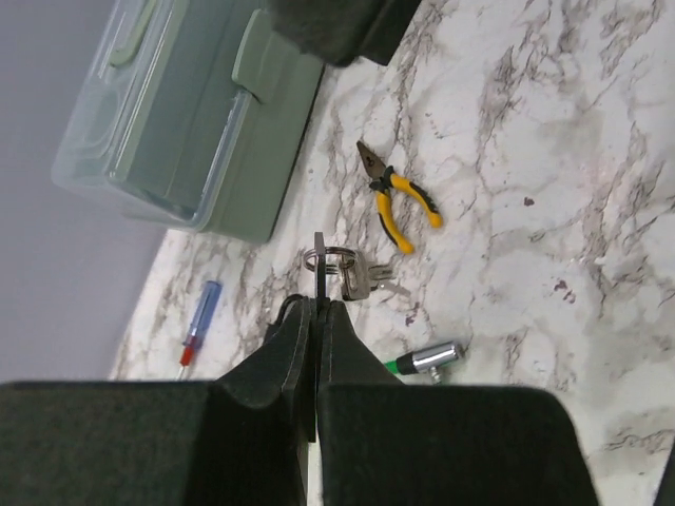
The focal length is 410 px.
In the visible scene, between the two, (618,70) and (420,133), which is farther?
(420,133)

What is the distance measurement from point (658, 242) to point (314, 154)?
0.38 m

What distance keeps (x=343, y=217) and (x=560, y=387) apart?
27.8cm

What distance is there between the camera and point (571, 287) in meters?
0.32

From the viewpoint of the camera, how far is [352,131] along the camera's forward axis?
20.13 inches

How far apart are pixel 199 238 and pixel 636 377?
572 mm

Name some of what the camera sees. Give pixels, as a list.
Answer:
- key ring (335, 258)

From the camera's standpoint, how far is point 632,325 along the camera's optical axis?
0.961ft

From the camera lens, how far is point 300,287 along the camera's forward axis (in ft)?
1.62

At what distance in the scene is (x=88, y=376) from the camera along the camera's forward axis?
69.1cm

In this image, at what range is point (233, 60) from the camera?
1.516 ft

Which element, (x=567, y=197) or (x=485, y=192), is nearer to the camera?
(x=567, y=197)

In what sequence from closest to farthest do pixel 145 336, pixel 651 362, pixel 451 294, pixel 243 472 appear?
pixel 243 472 → pixel 651 362 → pixel 451 294 → pixel 145 336

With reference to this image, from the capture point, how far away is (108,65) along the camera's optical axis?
1.559 feet

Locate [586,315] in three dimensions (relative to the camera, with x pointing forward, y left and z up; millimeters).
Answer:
(311, -187, -44)

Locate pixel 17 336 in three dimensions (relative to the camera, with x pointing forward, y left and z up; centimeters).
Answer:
(60.2, 47.7, -11.6)

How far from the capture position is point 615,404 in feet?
0.94

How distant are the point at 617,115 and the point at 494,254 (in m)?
0.15
